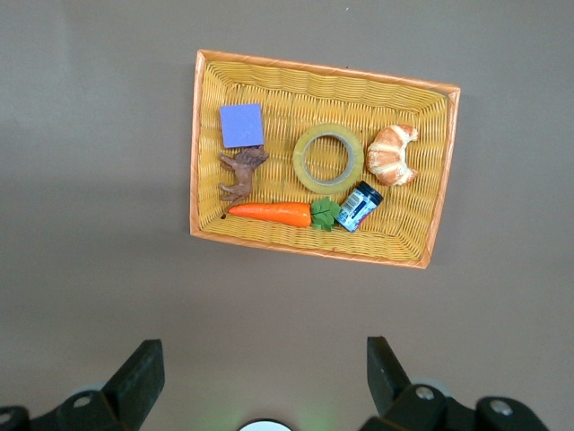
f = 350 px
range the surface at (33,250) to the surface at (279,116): 19.9 inches
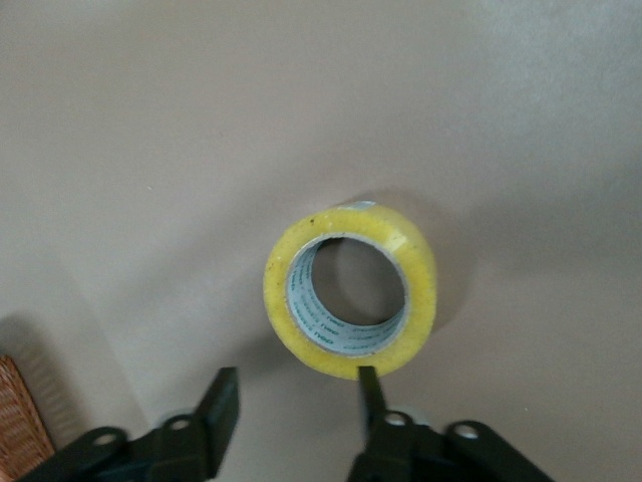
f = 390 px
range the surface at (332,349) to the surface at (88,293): 10.0 inches
